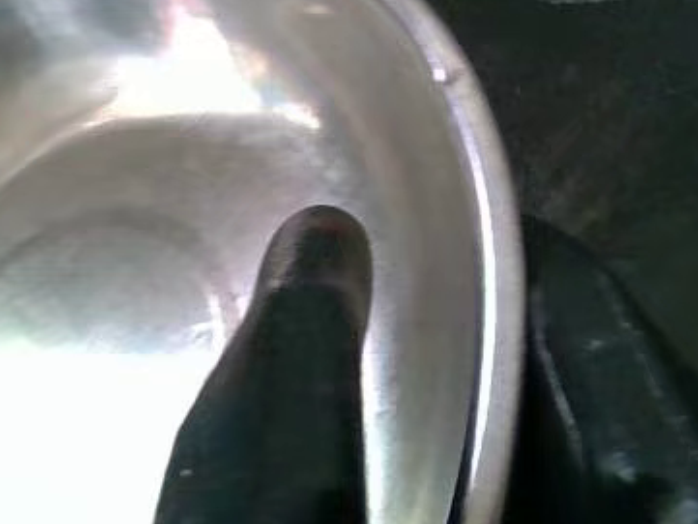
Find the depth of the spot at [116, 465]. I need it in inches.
The depth is 5.2 inches.
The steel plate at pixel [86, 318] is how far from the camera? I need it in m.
The depth is 0.153 metres.
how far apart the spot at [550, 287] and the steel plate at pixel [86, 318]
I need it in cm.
Close to 10.3 centimetres.
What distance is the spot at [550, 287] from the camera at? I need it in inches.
That's 3.1 inches.
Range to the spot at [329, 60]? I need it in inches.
Roughly 5.3 inches.
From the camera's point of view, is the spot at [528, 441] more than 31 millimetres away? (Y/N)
Y
